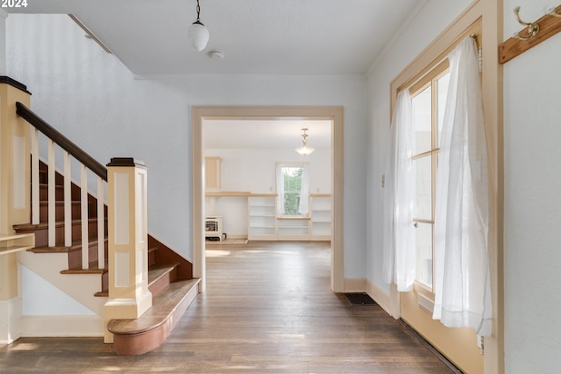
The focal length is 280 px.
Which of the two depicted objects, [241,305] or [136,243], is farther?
[241,305]

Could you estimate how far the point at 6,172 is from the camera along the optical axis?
214 centimetres

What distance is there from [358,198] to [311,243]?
12.8 ft

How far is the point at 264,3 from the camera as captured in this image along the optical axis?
6.68 ft

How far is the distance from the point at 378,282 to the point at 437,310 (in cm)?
132

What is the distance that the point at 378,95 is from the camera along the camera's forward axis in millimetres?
2965

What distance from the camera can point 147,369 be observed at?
5.85 feet

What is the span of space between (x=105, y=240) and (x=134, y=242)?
803 millimetres

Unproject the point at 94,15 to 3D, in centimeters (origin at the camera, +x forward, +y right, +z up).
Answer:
(216, -146, 135)

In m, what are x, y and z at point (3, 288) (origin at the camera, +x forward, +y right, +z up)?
(2.10, -2.15, -0.78)

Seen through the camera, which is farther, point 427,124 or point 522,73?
point 427,124

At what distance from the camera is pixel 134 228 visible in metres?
2.07

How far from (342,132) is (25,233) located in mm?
3140

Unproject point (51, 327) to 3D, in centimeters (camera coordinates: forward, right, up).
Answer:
(219, -185, -113)

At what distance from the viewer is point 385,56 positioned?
276 cm

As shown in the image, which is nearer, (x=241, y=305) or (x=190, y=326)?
(x=190, y=326)

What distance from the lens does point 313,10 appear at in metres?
2.12

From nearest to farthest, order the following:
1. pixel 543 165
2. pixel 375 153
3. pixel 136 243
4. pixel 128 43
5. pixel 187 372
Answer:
pixel 543 165 < pixel 187 372 < pixel 136 243 < pixel 128 43 < pixel 375 153

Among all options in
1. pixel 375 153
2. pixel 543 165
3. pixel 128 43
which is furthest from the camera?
pixel 375 153

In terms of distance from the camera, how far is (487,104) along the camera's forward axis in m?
1.47

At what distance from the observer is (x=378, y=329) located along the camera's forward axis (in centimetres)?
233

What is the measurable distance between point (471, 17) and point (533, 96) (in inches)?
26.6

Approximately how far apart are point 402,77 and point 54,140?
2947 millimetres
